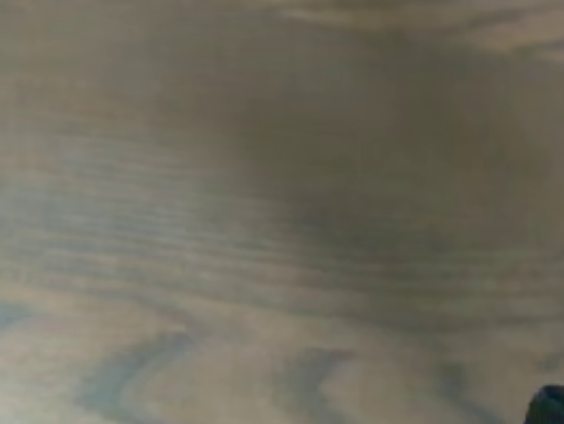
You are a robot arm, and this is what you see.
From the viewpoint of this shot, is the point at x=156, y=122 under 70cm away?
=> Yes
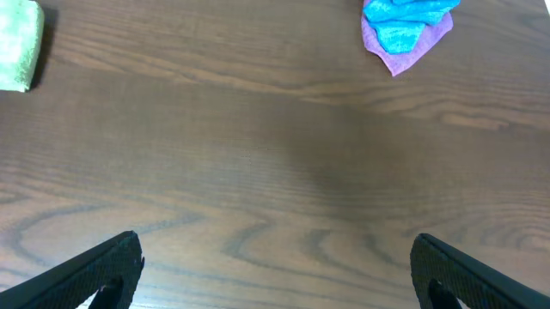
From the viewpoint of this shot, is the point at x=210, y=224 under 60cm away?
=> Yes
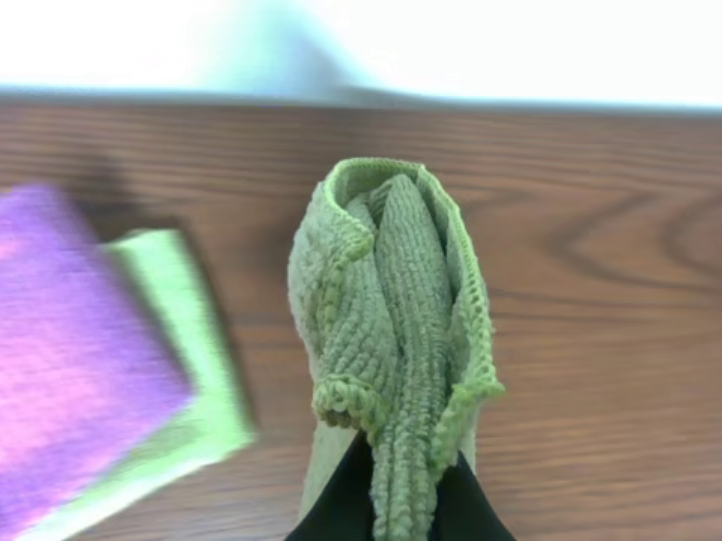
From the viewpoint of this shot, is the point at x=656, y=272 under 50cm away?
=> Yes
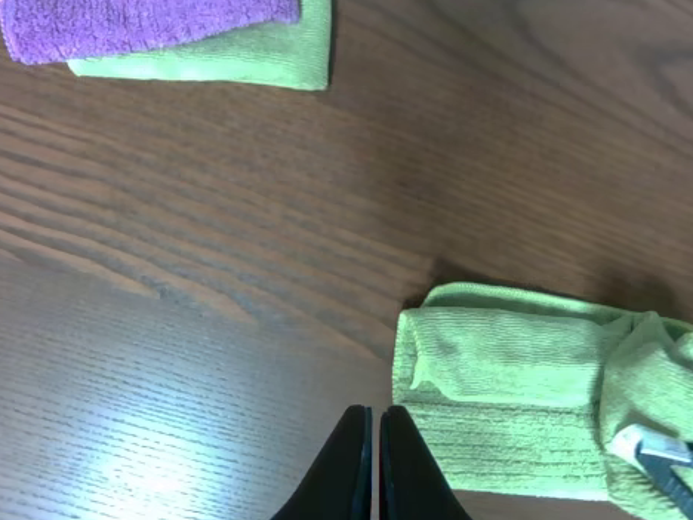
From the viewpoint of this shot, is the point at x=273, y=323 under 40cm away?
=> Yes
